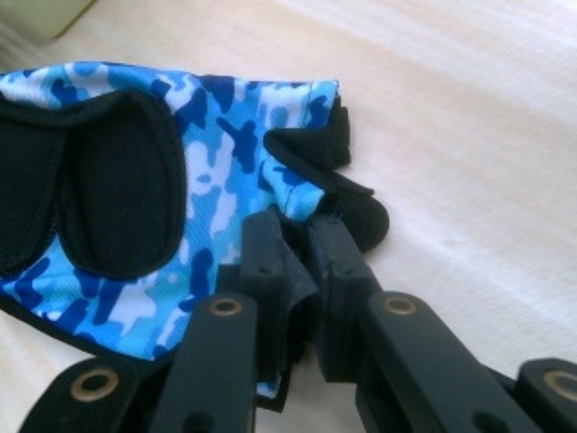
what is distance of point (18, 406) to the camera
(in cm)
Around 11.5 cm.
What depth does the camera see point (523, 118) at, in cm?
Around 12.2 cm.
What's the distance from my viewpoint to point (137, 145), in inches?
Around 4.5 in.
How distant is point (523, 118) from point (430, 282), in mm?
Around 58 mm.
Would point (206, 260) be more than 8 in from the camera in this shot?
No.
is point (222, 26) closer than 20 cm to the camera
Yes.
